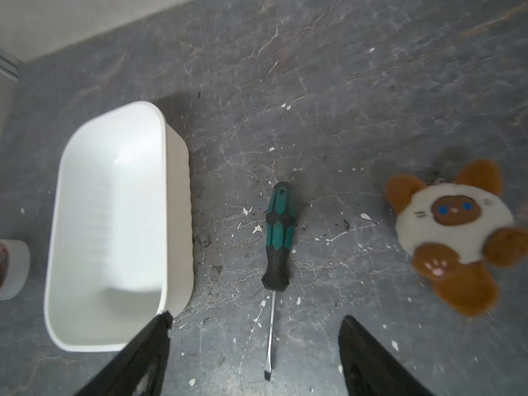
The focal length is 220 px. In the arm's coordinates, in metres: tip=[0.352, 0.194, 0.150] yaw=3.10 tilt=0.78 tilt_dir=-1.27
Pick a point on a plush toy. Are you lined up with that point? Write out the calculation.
Plush toy: pixel (455, 223)
Going straight down, the gripper lands at: (306, 289)
Gap right in the image ≈ 0.117 m
Gap up in the image ≈ 0.051 m
Image right, in the arm's axes = (cos(yaw), sin(yaw)) = (cos(3.10), sin(3.10)) = (-0.999, 0.042)
Image up, in the arm's axes = (-sin(yaw), cos(yaw)) = (-0.042, -0.999)
Move = gap right × image right + gap up × image up = 0.117 × (-0.999, 0.042) + 0.051 × (-0.042, -0.999) = (-0.119, -0.046) m
Target = tip + move = (0.352, 0.194) + (-0.119, -0.046) = (0.233, 0.148) m
Length of the move = √((-0.119)² + (-0.046)²) = 0.128 m
Lined up (within 0.02 m)? 0.128 ≥ 0.02, so no
